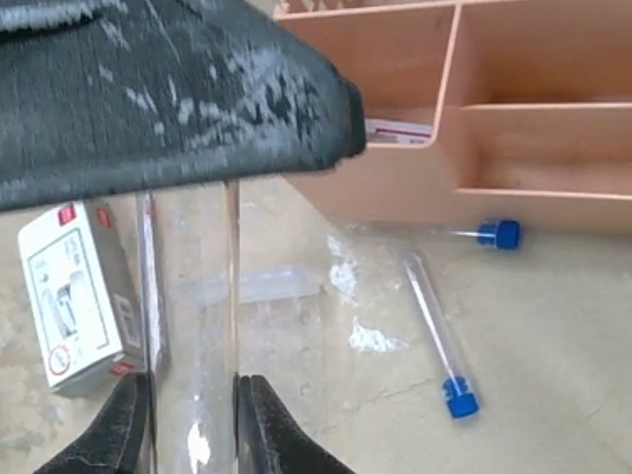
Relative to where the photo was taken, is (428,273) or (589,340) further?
(428,273)

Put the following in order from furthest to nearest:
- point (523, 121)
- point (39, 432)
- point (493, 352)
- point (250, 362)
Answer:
point (39, 432), point (250, 362), point (493, 352), point (523, 121)

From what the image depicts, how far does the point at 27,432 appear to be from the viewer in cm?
42.6

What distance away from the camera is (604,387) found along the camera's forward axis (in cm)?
32.6

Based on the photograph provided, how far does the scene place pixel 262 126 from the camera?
0.093 meters

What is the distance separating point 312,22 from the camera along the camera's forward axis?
1.109 ft

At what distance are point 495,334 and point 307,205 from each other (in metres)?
0.121

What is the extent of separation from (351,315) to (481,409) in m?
0.079

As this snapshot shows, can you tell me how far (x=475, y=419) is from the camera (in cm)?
33.9

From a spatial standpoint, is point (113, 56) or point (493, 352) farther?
point (493, 352)

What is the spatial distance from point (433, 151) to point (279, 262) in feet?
0.428

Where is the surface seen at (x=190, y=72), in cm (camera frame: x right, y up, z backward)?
(-1.6, 2.1, -9.3)

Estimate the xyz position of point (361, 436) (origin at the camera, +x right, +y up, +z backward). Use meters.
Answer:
(0.021, -0.097, -0.354)

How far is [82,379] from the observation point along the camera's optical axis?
1.290 ft

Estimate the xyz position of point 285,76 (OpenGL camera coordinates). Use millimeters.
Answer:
(-4, 20, -92)

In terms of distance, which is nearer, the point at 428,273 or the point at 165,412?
the point at 165,412

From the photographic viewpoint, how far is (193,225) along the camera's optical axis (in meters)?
0.134

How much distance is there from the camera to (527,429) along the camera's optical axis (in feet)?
1.083

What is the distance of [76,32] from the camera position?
0.093m

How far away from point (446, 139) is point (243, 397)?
7.98 inches

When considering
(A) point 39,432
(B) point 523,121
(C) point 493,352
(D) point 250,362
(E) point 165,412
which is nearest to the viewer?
(E) point 165,412

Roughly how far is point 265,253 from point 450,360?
116 mm
